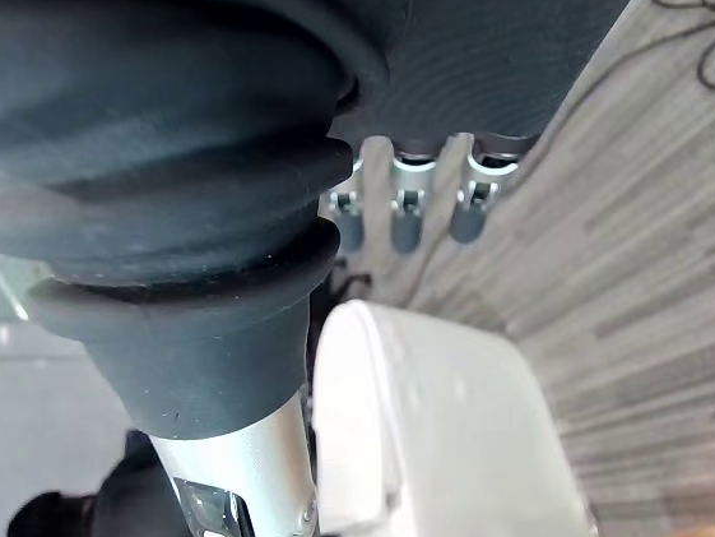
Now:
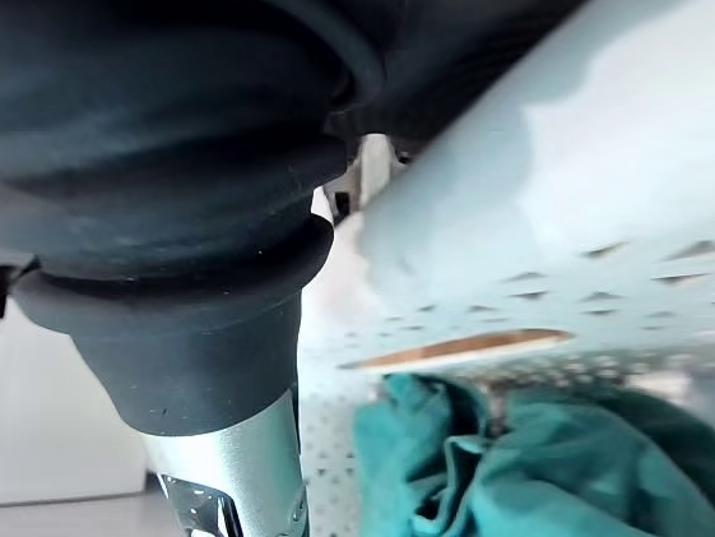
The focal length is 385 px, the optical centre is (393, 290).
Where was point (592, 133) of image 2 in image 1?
out of view
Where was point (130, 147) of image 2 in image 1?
on the gripper
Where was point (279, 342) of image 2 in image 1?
on the gripper
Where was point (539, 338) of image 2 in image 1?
out of view
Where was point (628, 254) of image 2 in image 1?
out of view
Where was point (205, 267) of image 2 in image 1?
on the gripper
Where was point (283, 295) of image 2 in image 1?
on the gripper
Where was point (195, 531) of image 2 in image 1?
on the gripper
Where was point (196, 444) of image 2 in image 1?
on the gripper
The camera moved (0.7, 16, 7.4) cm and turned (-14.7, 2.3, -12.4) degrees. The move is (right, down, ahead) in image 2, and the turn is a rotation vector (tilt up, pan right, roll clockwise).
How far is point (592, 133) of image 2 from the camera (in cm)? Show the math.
Same point in image 1: out of view, so can't triangulate
Estimated depth ≈ 5.3 cm
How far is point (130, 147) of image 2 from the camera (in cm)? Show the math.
Same point in image 1: it moves with the camera, so can't triangulate
Estimated depth ≈ 4.1 cm
